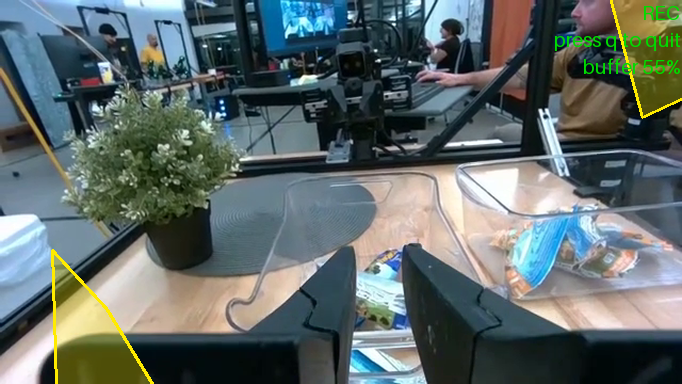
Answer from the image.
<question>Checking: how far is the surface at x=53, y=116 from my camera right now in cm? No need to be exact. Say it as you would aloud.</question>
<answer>Four hundred forty-five centimetres.</answer>
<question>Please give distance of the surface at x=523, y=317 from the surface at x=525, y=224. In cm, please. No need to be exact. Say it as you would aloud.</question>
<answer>Thirty-two centimetres.</answer>
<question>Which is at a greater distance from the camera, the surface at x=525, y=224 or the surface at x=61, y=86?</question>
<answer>The surface at x=61, y=86.</answer>
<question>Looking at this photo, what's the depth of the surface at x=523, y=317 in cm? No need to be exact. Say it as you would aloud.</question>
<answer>Six centimetres.</answer>
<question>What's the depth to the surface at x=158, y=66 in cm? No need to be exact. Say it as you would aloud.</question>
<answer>Four hundred thirty-seven centimetres.</answer>
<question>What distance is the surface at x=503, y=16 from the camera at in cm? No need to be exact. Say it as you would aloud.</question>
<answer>Three hundred thirty-three centimetres.</answer>
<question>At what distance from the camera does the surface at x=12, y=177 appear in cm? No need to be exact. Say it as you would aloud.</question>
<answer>Three hundred ninety-eight centimetres.</answer>
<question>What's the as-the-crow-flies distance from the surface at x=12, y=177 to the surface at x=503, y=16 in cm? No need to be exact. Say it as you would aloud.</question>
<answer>Five hundred sixty-seven centimetres.</answer>
